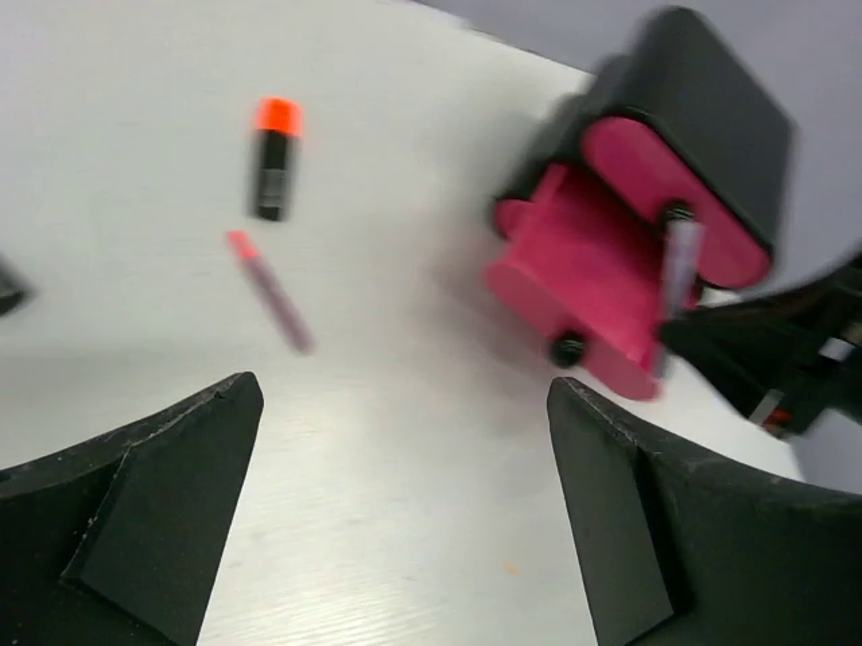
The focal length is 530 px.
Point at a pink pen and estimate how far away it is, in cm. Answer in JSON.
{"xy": [270, 290], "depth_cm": 39.1}
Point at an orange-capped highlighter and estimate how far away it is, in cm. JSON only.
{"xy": [275, 158], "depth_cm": 40.8}
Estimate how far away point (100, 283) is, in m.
0.34
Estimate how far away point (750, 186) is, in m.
0.42
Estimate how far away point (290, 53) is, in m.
0.47
